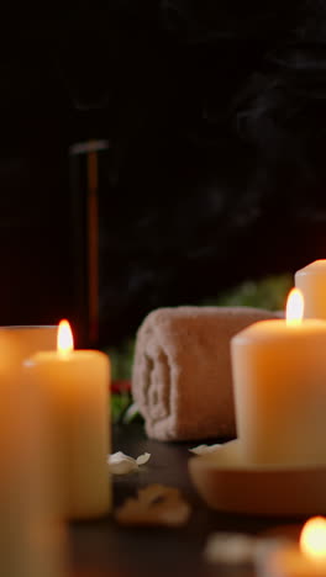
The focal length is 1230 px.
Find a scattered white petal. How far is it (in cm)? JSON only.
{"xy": [125, 462], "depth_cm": 86.4}
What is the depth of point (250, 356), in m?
0.737
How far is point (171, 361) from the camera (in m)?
1.039
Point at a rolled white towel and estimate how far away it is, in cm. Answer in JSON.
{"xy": [188, 370], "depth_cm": 103.6}
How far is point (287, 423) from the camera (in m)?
0.736
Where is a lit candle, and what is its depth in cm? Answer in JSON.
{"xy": [77, 422], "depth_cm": 72.3}
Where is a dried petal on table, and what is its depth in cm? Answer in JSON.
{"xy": [154, 508], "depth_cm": 72.9}
